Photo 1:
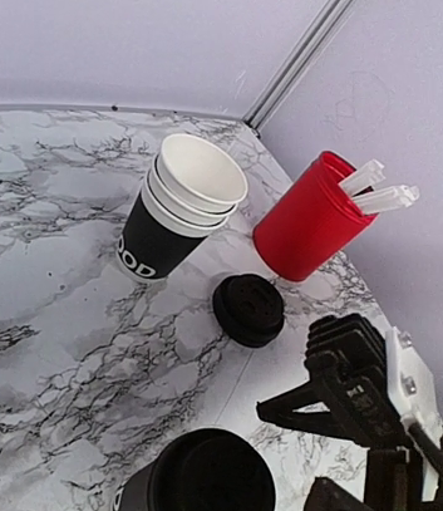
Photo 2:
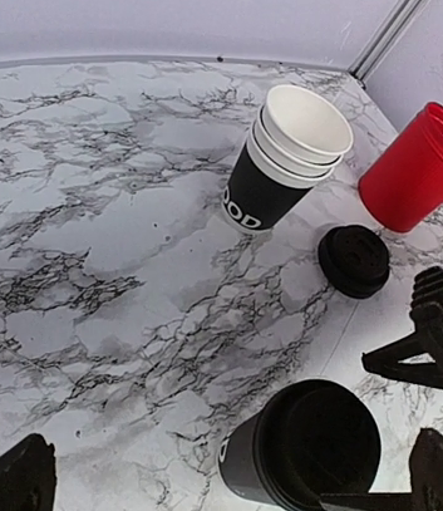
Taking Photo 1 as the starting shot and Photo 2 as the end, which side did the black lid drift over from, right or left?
left
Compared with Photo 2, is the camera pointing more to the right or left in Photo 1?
right
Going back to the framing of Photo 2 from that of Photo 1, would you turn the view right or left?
left
